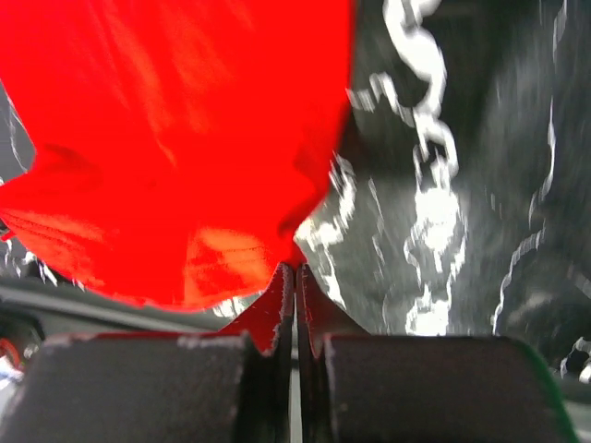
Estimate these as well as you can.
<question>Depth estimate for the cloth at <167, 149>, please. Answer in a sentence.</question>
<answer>The cloth at <167, 149> sits about 0.213 m away.</answer>
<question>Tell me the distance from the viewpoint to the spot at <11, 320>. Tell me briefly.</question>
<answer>0.391 m.</answer>
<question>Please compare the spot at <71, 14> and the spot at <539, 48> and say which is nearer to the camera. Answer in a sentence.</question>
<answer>That's the spot at <539, 48>.</answer>
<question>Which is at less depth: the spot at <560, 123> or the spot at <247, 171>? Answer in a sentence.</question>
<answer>Pretty sure it's the spot at <560, 123>.</answer>
